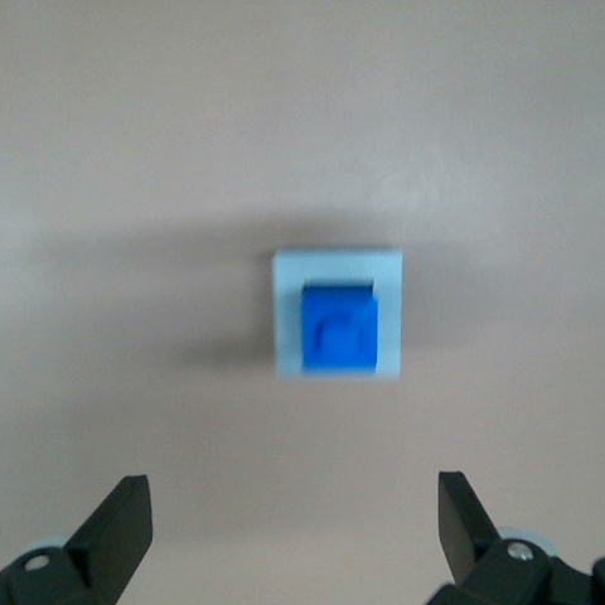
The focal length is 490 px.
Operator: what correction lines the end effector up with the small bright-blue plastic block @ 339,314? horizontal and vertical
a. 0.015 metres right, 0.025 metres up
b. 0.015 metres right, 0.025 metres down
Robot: a.
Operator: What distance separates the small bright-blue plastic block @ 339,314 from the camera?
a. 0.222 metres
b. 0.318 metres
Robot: b.
